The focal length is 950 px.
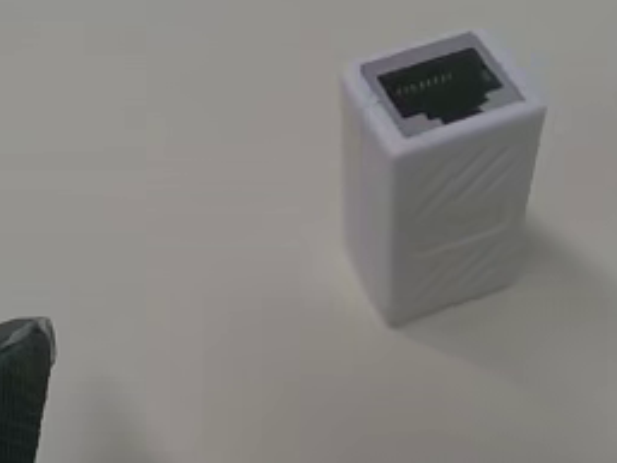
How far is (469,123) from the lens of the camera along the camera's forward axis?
102mm

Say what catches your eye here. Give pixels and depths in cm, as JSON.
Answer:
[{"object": "upright coupler", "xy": [442, 173], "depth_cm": 10.5}]

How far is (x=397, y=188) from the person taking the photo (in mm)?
104

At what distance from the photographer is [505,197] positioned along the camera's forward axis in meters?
0.112

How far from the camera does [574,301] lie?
0.412ft

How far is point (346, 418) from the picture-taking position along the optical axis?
116 mm
